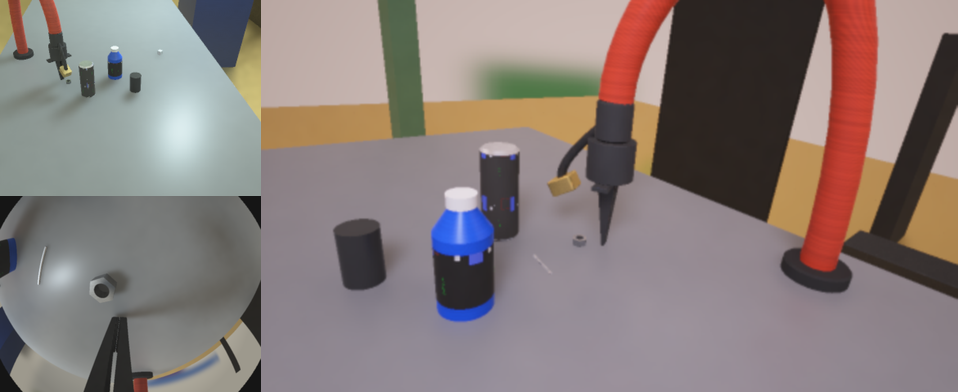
Tell me the distance from the camera to the nut near (98, 292).
A) 72 mm
B) 118 mm
A
Judge whether the spot at pixel (81, 285) lies more than 50 mm away from the camera.
A) No
B) Yes
B
How far is the spot at pixel (197, 340) from me, looking through this camera?
A) 71 mm
B) 126 mm
C) 39 mm
B
Does the spot at pixel (77, 345) fall at a range of less than 300 mm from the camera?
A) No
B) Yes
B
Report the point-to-point distance between the spot at pixel (197, 340) and the nut near (98, 292).
A) 396 mm
B) 189 mm
B
